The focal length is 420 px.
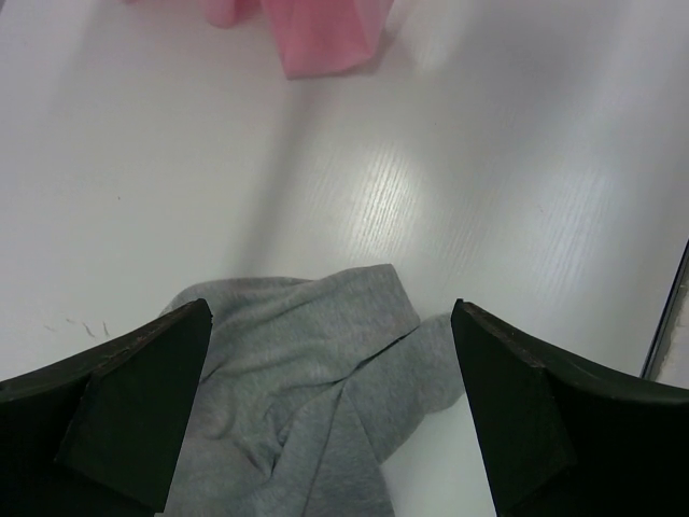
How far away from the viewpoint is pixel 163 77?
410 mm

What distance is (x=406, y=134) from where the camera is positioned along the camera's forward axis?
0.388 meters

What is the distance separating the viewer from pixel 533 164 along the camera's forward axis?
37.8 cm

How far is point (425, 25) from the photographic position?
393mm

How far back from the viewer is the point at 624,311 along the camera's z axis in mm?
364

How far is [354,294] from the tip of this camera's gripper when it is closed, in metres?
0.227

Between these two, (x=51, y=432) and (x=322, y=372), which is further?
(x=322, y=372)

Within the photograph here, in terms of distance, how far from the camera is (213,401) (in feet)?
1.224

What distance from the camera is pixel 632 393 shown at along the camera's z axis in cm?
6.5

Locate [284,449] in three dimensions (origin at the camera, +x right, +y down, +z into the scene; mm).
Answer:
(-56, 166, 366)

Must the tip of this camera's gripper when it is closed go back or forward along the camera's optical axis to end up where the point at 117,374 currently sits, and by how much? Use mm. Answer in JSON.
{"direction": "back", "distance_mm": 58}

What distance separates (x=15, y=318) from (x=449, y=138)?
0.449 meters

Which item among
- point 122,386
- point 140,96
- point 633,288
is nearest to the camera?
point 122,386

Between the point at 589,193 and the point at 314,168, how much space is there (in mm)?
248

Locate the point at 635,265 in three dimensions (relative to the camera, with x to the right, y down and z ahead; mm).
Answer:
(252, 6, 366)

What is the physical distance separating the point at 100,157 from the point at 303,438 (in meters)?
0.330

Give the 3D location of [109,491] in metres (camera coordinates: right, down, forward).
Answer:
(-0.051, 0.049, 0.088)

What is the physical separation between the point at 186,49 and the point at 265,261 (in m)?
0.224

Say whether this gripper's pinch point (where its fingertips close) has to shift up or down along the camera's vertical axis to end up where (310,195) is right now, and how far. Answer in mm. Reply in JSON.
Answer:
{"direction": "up", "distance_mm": 77}

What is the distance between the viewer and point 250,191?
1.300ft

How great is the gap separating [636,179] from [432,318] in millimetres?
219

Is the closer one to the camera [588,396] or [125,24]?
[588,396]

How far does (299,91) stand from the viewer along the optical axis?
15.68 inches

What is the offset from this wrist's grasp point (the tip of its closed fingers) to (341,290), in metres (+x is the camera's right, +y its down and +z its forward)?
(0.001, 0.009, 0.227)

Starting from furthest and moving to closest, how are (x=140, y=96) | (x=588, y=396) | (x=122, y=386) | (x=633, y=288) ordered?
(x=140, y=96)
(x=633, y=288)
(x=122, y=386)
(x=588, y=396)

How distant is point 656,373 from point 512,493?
13.66 inches
